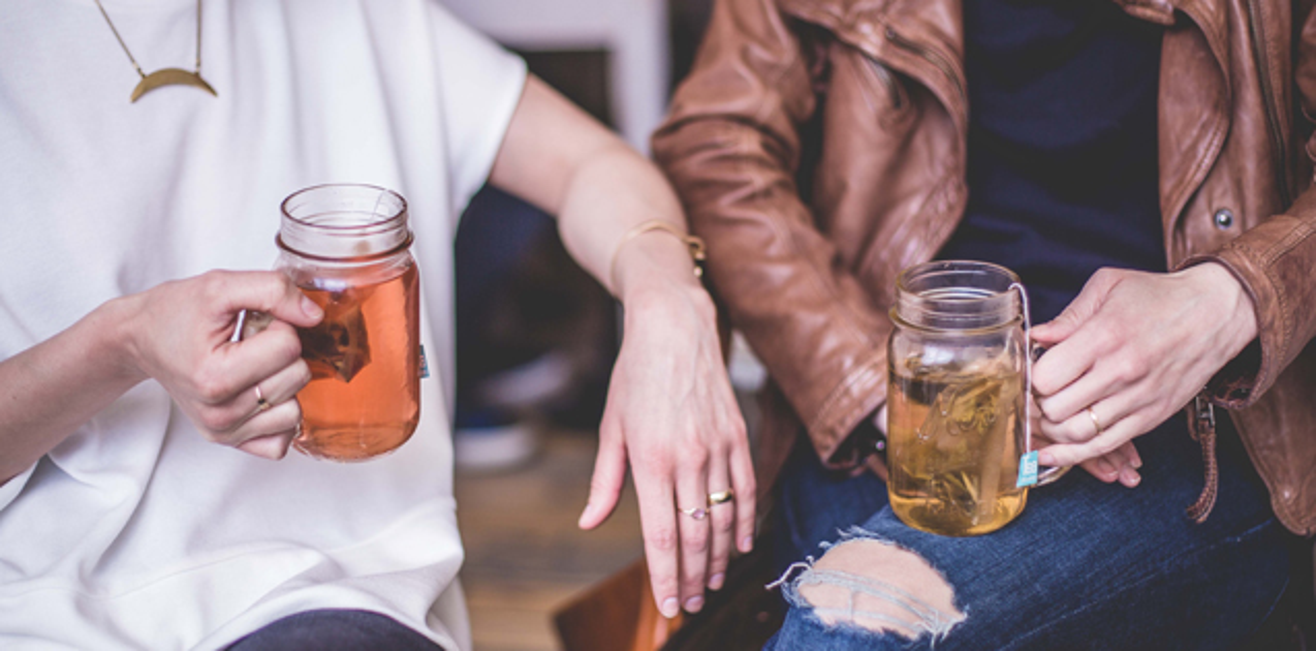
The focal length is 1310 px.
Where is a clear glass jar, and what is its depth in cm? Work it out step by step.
Pixel: (356, 319)
Edge pixels: (346, 184), (364, 457)
Size in the image = √((364 − 346)² + (457 − 184)²) = 274 px
Real size ≈ 12.4 cm
Distance from the camera = focal length × real size / size in the image = 1310 × 12.4 / 274 = 59.3 cm
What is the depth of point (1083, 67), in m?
0.779
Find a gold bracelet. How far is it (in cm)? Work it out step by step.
Pixel: (666, 230)
Edge pixels: (612, 251), (703, 242)
Size in the image = √((703 − 612)² + (251 − 242)²) = 91 px
Real size ≈ 5.4 cm
Distance from the camera = focal length × real size / size in the image = 1310 × 5.4 / 91 = 77.7 cm
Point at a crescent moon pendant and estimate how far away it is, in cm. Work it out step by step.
Pixel: (170, 81)
Edge pixels: (133, 89), (205, 81)
Size in the image = √((205 − 133)² + (89 − 81)²) = 72 px
Real size ≈ 3.8 cm
Distance from the camera = focal length × real size / size in the image = 1310 × 3.8 / 72 = 69.1 cm
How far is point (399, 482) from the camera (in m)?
0.750
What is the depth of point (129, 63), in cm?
67.3
